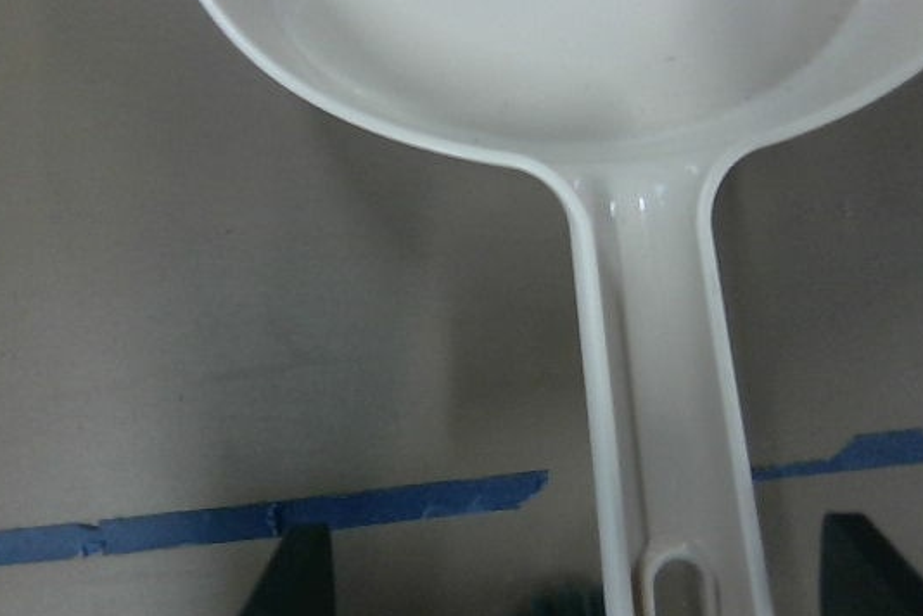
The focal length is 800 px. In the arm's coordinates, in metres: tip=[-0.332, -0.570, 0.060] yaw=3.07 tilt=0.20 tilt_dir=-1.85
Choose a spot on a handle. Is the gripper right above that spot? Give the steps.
Handle: pixel (673, 481)
Where the gripper would land: (545, 478)
Gap right in the picture ≈ 0.020 m
Gap up in the picture ≈ 0.011 m
Picture right, in the arm's axes = (cos(yaw), sin(yaw)) = (cos(3.07), sin(3.07)) = (-0.997, 0.072)
Picture up, in the arm's axes = (-sin(yaw), cos(yaw)) = (-0.072, -0.997)
Move = gap right × picture right + gap up × picture up = 0.020 × (-0.997, 0.072) + 0.011 × (-0.072, -0.997) = (-0.021, -0.010) m
Target = tip + move = (-0.332, -0.570) + (-0.021, -0.010) = (-0.353, -0.580) m
Length of the move = √((-0.021)² + (-0.010)²) = 0.023 m
Lined up (within 0.02 m)? 0.023 ≥ 0.02, so no
